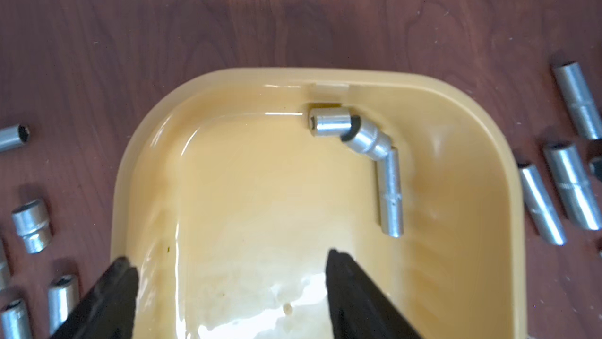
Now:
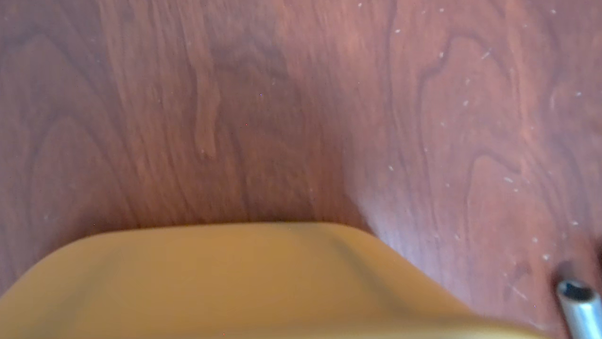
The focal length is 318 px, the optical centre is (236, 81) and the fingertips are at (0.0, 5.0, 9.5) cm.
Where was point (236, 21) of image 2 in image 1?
out of view
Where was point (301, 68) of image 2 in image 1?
[334, 18]
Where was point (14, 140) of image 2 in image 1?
[178, 52]
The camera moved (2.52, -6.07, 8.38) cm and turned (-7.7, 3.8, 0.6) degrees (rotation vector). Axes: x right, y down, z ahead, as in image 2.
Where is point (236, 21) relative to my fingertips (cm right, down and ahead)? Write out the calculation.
Same point in image 1: out of view, so can't triangulate
Estimated depth ~ 11.2 cm
Right of the camera = (x - centre x) * depth / focal length = (236 - 236) * 11.2 / 318 = 0.0 cm
Down from the camera = (y - centre y) * depth / focal length = (21 - 81) * 11.2 / 318 = -2.1 cm
Offset = (right, down, depth) - fingertips = (0.0, -2.1, 11.2) - (0.0, 5.0, 9.5) = (0.0, -7.1, 1.7) cm
If I closed now, would that point be between the fingertips? no
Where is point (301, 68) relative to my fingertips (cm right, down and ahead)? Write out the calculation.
Same point in image 1: (334, 18)
Lens distortion: small
Without the rotation = (334, 18) rotated by (7.7, -3.8, -0.6) degrees = (314, -27)
Disparity in y = -27 - 68 = -95 px
Pixels from centre = -27 - 81 = -108 px
Depth = (focal length * move down - pixels from centre * move ahead) / disparity = (318 * (-6.07) - (-108) * 8.38) / (-95) = (-1930.26 - (-905.04)) / (-95) = -1025.22 / (-95) = 10.8 cm
Right of the camera = (x - centre x) * depth / focal length = (301 - 236) * 10.8 / 318 = 2.2 cm
Down from the camera = (y - centre y) * depth / focal length = (68 - 81) * 10.8 / 318 = -0.4 cm
Offset = (right, down, depth) - fingertips = (2.2, -0.4, 10.8) - (0.0, 5.0, 9.5) = (2.2, -5.4, 1.3) cm
If I closed now, would that point be between the fingertips? no
